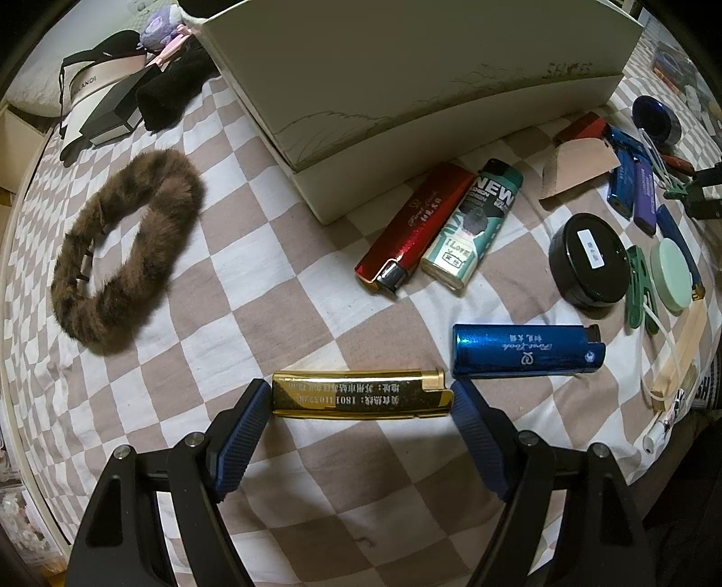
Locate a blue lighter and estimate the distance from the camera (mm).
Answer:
(525, 351), 103 mm

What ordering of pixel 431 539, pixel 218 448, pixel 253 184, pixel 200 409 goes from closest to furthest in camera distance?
pixel 218 448 → pixel 431 539 → pixel 200 409 → pixel 253 184

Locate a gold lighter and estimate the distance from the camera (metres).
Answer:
[356, 392], 0.111 metres

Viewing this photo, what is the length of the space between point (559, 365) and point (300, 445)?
12.3 cm

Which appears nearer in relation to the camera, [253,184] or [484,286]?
[484,286]

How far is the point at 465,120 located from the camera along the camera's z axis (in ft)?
0.345

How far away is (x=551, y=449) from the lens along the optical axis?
0.198ft

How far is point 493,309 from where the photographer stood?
116 millimetres

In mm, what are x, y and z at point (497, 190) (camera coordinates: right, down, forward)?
(70, -60, 118)

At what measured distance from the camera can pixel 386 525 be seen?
0.324 ft

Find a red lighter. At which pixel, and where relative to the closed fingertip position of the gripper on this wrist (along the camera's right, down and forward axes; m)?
[413,228], offset (0.025, -0.072, -0.010)

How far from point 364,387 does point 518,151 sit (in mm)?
164

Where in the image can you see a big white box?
[406, 90]

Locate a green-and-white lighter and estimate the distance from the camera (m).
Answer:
[475, 221], 0.116 m

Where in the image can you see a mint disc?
[672,275]

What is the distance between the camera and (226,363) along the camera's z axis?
4.96 inches

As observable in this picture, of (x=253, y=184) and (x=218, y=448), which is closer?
(x=218, y=448)

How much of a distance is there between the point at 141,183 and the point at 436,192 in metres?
0.203

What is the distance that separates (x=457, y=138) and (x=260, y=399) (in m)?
0.155

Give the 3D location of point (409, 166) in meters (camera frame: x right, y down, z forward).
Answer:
(0.026, -0.073, 0.126)

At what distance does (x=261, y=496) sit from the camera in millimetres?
108

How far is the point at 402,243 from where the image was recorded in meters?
0.120

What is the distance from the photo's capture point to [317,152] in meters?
0.092
